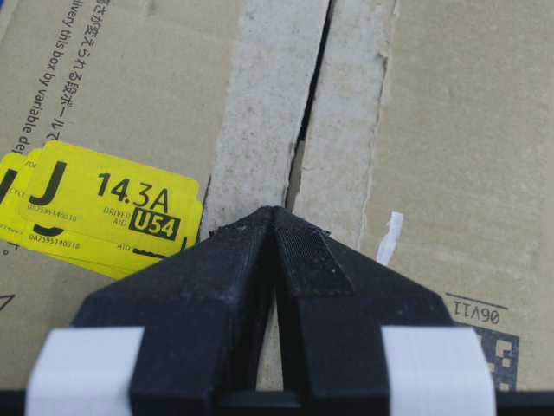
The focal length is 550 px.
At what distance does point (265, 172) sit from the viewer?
193mm

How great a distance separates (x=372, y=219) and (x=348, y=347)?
5.05 inches

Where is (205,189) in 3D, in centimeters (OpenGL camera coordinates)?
(-2.1, 0.5, -18.8)

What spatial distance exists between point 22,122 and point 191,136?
0.056 metres

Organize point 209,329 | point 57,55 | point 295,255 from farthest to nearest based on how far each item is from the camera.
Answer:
point 57,55
point 295,255
point 209,329

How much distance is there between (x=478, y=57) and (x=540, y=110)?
3.3 centimetres

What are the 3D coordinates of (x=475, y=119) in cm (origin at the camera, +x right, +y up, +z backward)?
(8.1, 3.3, -21.3)

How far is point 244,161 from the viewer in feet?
0.634

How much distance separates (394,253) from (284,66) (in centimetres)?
7.9

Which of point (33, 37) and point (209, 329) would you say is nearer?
point (209, 329)

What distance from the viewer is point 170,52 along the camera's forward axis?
0.199 meters

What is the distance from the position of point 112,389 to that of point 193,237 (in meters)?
0.120

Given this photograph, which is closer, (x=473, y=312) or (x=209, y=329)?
(x=209, y=329)

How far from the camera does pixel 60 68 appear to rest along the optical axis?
7.49 inches

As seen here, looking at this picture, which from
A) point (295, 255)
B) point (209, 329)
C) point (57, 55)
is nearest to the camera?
point (209, 329)

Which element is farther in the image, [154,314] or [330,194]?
[330,194]

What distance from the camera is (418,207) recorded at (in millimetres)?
200

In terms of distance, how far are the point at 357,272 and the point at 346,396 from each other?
32 mm

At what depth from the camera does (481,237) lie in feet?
0.658

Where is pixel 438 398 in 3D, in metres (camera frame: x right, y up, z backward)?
(0.020, -0.023, -0.065)

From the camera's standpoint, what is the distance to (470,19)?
0.740 ft

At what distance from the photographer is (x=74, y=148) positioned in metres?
0.184

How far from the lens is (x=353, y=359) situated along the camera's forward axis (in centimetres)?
6.9
